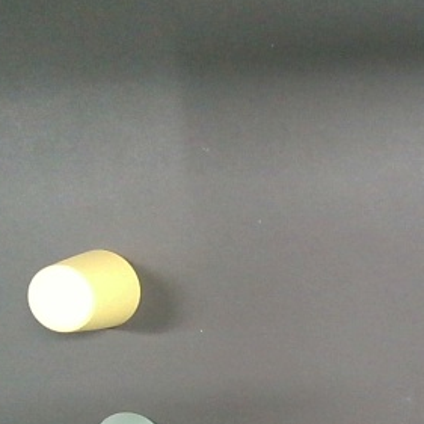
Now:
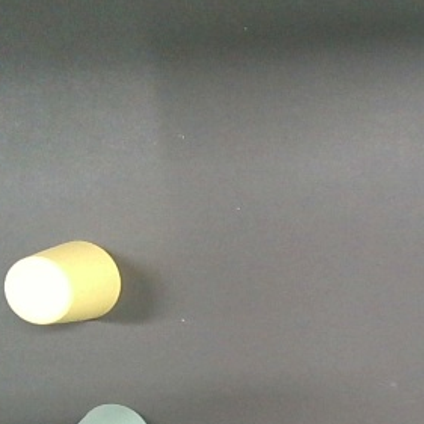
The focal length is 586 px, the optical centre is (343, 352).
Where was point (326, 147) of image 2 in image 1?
[348, 163]
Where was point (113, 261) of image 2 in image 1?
[134, 271]
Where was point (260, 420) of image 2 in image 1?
out of view
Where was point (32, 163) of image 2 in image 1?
[56, 173]
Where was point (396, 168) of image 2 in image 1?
[416, 185]
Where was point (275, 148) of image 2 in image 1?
[297, 163]
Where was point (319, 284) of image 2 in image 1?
[337, 297]
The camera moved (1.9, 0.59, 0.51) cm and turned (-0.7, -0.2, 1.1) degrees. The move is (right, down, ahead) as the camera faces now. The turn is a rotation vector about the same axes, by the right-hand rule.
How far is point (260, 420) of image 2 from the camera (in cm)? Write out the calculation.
In image 1: out of view, so can't triangulate
Depth ≈ 59.7 cm
